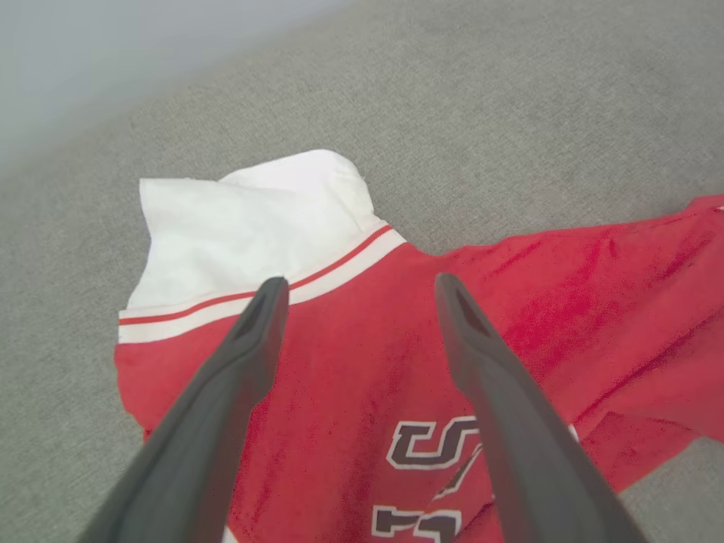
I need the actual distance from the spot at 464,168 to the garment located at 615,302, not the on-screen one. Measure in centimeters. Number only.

12.2

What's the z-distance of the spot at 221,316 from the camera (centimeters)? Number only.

19.8

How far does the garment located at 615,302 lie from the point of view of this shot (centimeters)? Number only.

19.7

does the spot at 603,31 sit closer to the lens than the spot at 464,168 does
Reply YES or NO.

NO.

